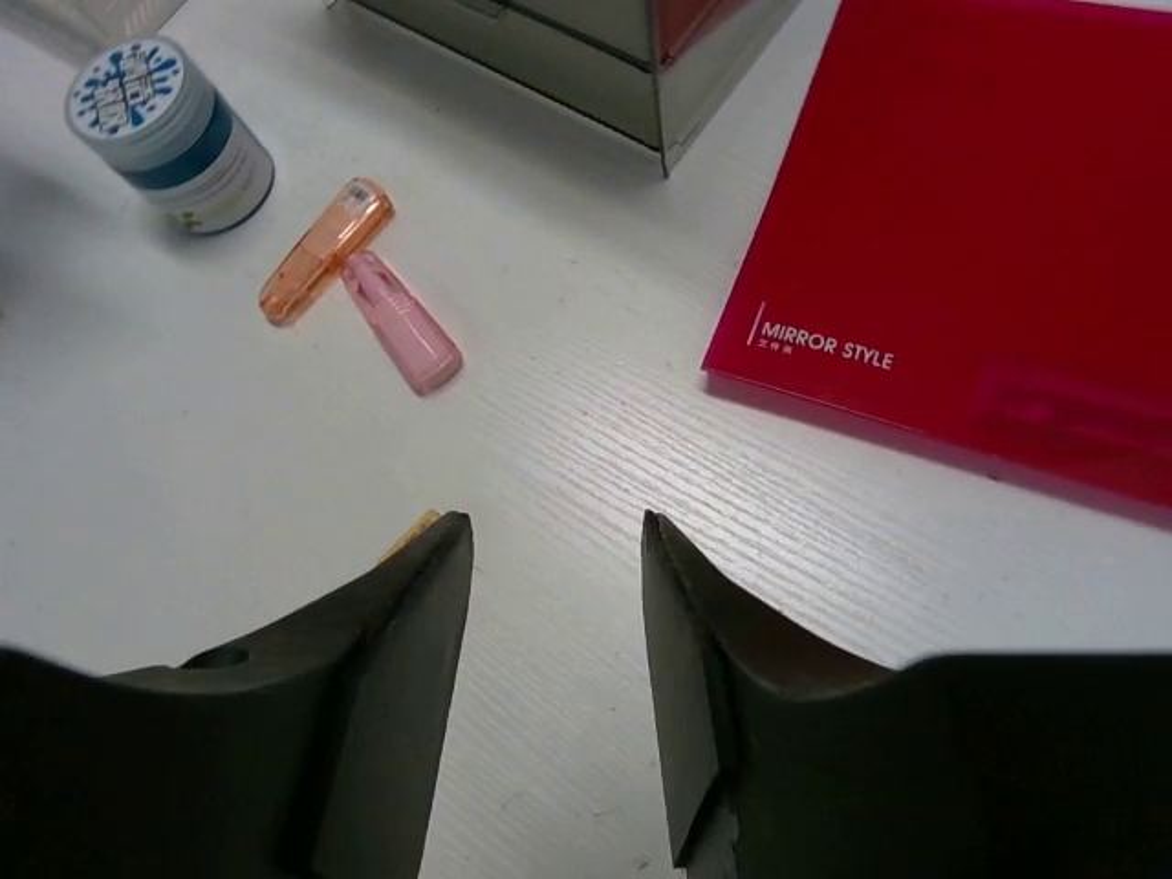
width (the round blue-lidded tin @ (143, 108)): 6.0 centimetres
